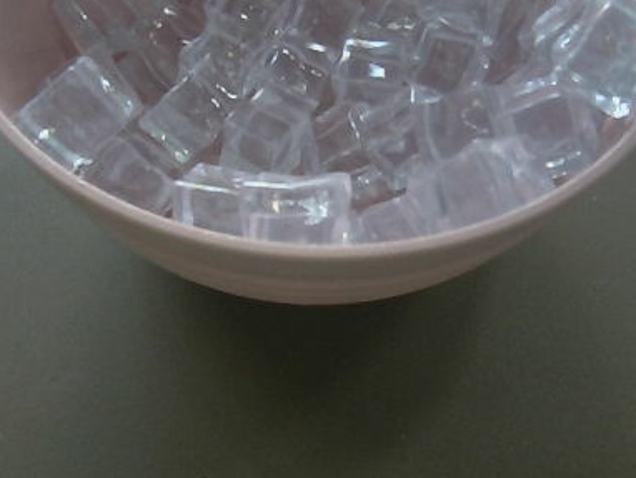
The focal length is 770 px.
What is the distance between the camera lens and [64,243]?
0.887 feet

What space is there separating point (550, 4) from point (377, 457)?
0.501 feet

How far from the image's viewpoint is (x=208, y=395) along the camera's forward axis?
0.246 meters

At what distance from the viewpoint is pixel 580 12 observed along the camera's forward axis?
227mm

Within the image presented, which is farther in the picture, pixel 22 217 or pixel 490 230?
pixel 22 217

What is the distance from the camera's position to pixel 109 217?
180 millimetres

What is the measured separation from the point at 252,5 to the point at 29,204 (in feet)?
0.348

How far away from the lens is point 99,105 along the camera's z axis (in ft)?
0.751

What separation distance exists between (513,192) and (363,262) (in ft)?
0.156

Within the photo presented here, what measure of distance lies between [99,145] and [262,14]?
8.2 cm

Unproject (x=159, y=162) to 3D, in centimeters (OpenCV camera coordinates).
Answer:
(-5.0, -2.4, 24.4)

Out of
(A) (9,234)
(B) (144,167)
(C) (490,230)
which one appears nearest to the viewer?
(C) (490,230)

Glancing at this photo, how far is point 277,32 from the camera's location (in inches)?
10.56

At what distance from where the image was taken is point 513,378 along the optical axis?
0.834 ft

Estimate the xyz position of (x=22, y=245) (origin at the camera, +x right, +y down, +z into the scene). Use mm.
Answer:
(-103, 2, 269)

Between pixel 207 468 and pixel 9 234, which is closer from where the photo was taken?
pixel 207 468

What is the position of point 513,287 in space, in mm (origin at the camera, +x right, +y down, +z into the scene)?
(68, 17, 270)

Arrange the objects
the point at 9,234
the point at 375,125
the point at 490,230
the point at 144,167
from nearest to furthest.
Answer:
the point at 490,230, the point at 144,167, the point at 375,125, the point at 9,234

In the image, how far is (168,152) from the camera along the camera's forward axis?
0.246m

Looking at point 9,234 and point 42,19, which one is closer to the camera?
point 42,19

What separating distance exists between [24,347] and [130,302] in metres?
0.037

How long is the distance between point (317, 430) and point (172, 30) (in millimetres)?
143

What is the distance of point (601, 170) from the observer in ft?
0.610
